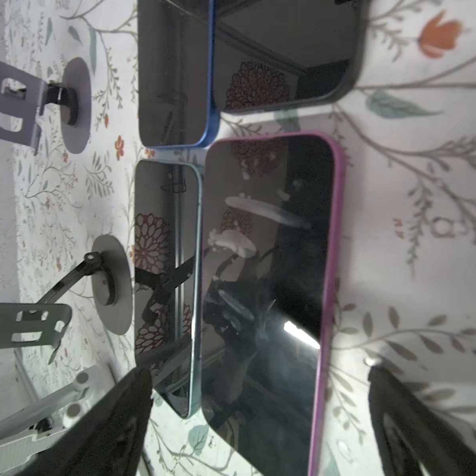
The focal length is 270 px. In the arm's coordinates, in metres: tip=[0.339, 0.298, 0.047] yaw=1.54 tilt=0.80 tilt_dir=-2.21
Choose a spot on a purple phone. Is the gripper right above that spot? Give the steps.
Purple phone: pixel (275, 179)
Spot straight below the gripper: (290, 358)
Error right in the image ≈ -0.005 m
Error up in the image ≈ 0.070 m
Image right, in the arm's axes = (cos(yaw), sin(yaw)) = (cos(1.54), sin(1.54)) = (0.031, 1.000)
Image up, in the arm's axes = (-sin(yaw), cos(yaw)) = (-1.000, 0.031)
Move = error right · image right + error up · image up = -0.005 · (0.031, 1.000) + 0.070 · (-1.000, 0.031) = (-0.070, -0.003) m
Target = tip + move = (0.339, 0.298) + (-0.070, -0.003) = (0.269, 0.295) m
Distance to move = √((-0.070)² + (-0.003)²) = 0.070 m
Lined up (within 0.02 m)? 0.070 ≥ 0.02, so no
